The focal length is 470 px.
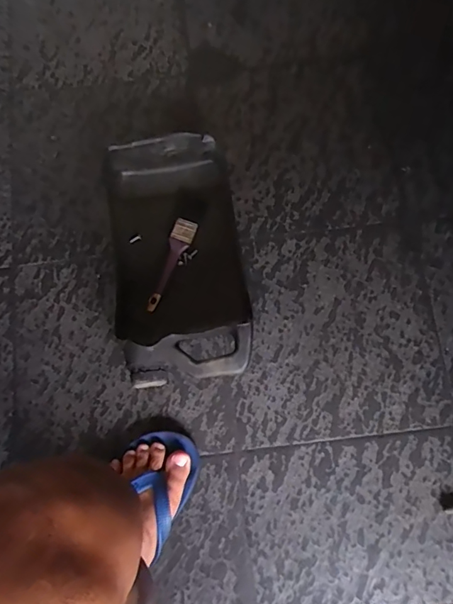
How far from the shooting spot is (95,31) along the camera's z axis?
0.77 m

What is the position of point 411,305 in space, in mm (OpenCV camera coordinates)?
(261, 5, 667)

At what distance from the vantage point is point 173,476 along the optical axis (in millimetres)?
592

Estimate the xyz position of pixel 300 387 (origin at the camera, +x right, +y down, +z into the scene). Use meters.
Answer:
(0.101, 0.117, 0.645)

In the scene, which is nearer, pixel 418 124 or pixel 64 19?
pixel 418 124

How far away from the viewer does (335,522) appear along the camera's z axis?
605 mm

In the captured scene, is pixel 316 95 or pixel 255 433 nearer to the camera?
pixel 255 433

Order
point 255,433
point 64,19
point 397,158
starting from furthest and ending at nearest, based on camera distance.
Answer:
1. point 64,19
2. point 397,158
3. point 255,433

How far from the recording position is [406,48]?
29.25 inches

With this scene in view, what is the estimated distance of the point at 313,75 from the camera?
749 mm

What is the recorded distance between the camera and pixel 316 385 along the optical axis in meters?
0.65

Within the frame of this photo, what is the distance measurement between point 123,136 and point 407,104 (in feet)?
1.44

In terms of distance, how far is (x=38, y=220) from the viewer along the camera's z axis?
69.9cm

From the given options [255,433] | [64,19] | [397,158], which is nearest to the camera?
[255,433]

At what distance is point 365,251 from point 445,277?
11.9cm

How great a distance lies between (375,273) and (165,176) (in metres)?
0.34

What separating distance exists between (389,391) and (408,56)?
520 millimetres

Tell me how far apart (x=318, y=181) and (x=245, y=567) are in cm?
54.2

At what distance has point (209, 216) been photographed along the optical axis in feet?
2.26

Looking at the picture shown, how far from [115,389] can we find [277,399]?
22.4cm

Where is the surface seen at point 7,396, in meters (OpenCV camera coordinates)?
(-0.304, 0.131, 0.652)

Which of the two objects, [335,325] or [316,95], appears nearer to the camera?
[335,325]

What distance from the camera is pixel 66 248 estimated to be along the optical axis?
0.69 m
